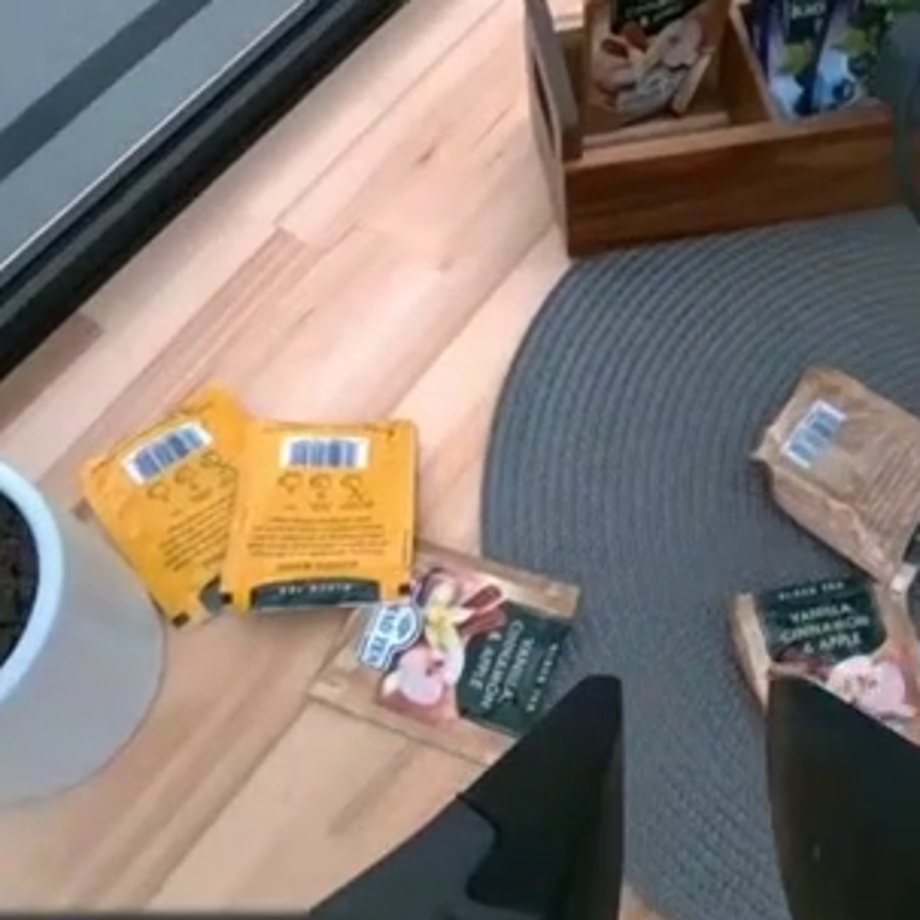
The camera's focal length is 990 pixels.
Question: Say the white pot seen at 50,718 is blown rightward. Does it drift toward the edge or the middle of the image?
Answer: the middle

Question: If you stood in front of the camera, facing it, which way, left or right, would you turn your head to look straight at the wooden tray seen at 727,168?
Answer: left

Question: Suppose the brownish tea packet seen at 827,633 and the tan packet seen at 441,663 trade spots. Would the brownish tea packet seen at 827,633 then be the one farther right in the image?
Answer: no

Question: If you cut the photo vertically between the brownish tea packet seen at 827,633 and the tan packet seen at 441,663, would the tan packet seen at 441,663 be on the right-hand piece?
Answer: no

